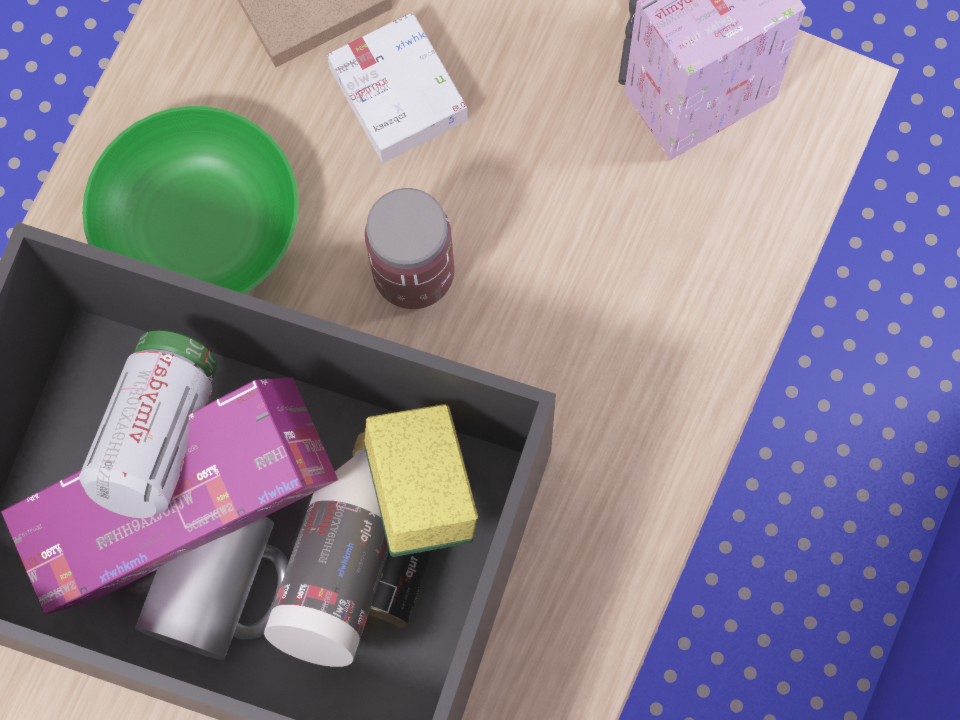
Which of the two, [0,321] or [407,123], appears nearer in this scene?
[0,321]

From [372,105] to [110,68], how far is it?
0.213 meters

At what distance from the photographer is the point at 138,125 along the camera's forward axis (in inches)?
59.15

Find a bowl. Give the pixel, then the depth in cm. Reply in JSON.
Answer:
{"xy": [194, 196], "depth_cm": 152.4}

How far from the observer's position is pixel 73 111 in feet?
7.293

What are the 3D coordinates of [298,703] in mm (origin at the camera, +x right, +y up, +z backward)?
(-129, -244, -1423)

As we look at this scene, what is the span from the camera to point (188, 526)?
1.320 m

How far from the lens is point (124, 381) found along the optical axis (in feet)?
4.337

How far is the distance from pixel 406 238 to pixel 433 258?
2.4cm

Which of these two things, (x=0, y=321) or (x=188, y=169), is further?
(x=188, y=169)

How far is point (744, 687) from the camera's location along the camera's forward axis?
204.5cm

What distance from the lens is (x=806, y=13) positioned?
2.240 metres

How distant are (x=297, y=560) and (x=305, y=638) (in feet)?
0.174

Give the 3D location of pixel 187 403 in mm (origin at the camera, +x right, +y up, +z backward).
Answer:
(-192, -29, -1319)

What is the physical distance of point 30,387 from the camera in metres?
1.455

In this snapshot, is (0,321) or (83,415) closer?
(0,321)

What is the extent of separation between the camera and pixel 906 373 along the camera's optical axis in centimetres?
212.9

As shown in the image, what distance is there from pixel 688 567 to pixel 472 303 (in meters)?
0.669
